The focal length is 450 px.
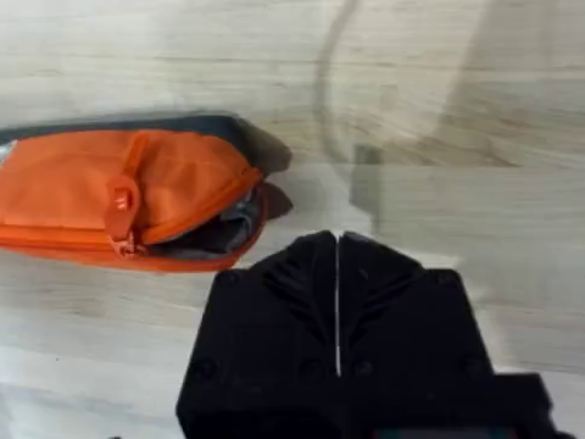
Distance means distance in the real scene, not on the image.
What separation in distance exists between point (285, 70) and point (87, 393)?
1.162 ft

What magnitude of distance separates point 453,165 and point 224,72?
0.479ft

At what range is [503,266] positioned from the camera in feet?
0.85

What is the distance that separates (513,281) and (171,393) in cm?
29.6

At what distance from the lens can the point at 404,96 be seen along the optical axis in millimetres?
242

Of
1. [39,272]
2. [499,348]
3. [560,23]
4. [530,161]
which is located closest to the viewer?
[560,23]

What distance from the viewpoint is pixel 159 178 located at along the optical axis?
0.773 feet

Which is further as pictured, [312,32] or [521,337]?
[521,337]

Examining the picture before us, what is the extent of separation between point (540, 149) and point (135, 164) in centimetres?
21.4

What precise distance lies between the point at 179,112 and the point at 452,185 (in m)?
0.18

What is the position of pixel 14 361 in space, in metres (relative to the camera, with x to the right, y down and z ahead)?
(-0.261, 0.134, 0.449)

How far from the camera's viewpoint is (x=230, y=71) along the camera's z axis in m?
0.27

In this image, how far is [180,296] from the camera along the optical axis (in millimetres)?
351

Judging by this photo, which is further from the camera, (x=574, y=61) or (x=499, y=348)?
(x=499, y=348)

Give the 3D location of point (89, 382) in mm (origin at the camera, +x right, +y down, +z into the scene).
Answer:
(-183, 148, 426)

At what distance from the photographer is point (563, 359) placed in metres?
0.27

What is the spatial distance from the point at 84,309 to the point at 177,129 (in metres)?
0.20

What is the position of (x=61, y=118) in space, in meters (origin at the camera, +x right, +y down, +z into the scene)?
(-0.158, -0.070, 0.323)

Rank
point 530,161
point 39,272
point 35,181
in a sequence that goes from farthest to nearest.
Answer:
point 39,272 > point 35,181 > point 530,161

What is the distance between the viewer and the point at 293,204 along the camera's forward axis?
0.29 m

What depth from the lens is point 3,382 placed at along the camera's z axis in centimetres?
46.7

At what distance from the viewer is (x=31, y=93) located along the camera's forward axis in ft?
1.06

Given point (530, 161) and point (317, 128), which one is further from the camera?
point (317, 128)
